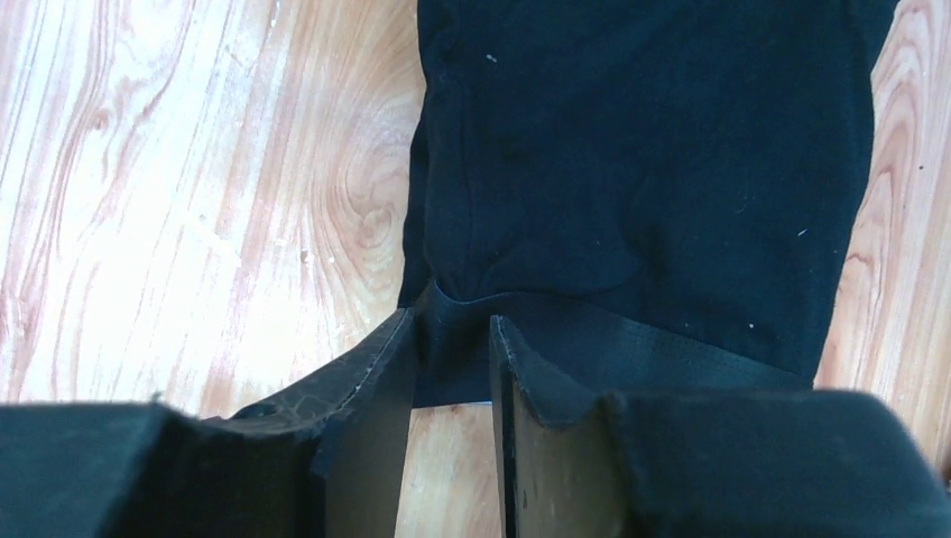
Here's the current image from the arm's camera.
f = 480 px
the black cloth at pixel (642, 150) horizontal offset from tool tip (cm; positive means right): 6.7
the black cloth at pixel (642, 150) ahead of fingertips along the gripper's pointing direction (cm): 6.1
